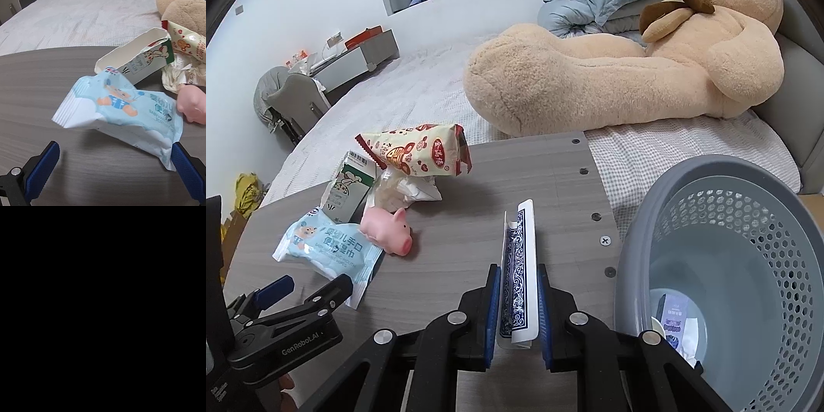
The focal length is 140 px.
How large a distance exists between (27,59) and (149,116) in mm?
234

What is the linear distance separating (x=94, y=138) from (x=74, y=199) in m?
0.06

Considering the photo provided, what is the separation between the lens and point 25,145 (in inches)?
5.25

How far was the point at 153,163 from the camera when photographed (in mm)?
114

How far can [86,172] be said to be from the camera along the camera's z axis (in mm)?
115

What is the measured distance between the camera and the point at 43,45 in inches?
16.61

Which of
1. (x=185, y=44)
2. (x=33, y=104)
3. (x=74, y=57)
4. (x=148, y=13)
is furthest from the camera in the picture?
(x=148, y=13)

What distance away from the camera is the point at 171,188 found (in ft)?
0.32

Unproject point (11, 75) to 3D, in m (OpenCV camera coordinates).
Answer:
(-0.163, -0.048, 0.204)

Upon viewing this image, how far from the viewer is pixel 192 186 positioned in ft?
0.20

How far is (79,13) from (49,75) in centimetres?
55.0

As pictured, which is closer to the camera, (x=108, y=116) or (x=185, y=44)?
(x=108, y=116)

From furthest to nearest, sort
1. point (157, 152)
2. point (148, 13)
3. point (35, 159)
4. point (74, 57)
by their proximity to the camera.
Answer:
point (148, 13)
point (74, 57)
point (157, 152)
point (35, 159)

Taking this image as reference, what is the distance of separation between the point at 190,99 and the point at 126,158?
0.08 m

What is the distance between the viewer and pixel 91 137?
0.14 m

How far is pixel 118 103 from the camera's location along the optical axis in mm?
91

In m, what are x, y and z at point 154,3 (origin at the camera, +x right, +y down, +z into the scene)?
(0.312, -0.639, 0.678)

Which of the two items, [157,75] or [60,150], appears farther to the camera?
[157,75]

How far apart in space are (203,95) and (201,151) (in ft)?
0.19

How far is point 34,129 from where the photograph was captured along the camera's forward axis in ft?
0.47

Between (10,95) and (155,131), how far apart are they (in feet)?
0.66

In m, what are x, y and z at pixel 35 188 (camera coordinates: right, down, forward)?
(-0.042, 0.051, 0.066)

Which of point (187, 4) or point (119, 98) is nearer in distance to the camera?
point (119, 98)
